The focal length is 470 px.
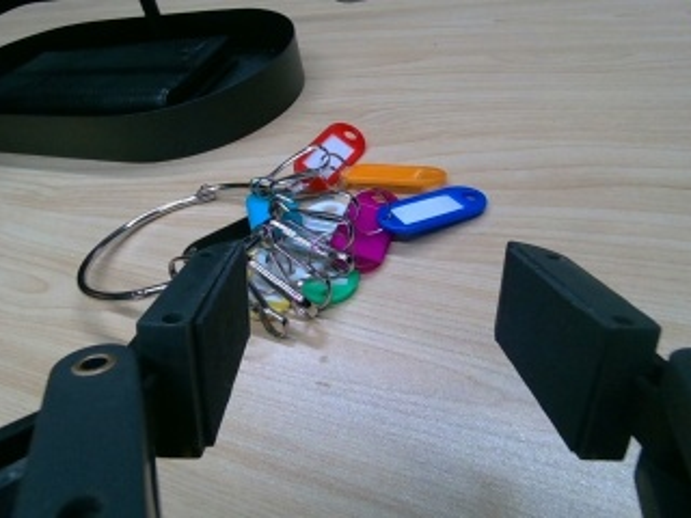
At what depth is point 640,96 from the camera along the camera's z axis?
23.5cm

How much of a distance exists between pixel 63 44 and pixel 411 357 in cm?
43.6

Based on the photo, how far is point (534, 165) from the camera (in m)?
0.209

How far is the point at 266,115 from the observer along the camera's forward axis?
0.272 metres

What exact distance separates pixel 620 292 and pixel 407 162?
0.357ft

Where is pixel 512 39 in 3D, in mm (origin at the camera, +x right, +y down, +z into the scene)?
(108, -142, 305)

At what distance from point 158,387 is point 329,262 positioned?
10.6 centimetres

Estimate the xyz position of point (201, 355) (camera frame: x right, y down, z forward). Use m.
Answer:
(-0.022, 0.015, 0.071)

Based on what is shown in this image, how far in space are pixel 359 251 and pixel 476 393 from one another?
6.6 cm

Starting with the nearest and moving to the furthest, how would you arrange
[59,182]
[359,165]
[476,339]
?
[476,339] < [359,165] < [59,182]

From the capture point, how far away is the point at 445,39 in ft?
1.057

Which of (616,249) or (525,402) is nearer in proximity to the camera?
(525,402)

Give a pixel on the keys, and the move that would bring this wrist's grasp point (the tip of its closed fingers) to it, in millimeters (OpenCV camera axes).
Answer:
(312, 232), offset (-20, -17, 69)

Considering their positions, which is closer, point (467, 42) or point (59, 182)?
point (59, 182)

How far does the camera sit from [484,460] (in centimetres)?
12.3

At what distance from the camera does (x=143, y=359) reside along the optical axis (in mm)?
69

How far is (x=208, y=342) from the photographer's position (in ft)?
0.242

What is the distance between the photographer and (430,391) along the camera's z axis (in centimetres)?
13.9
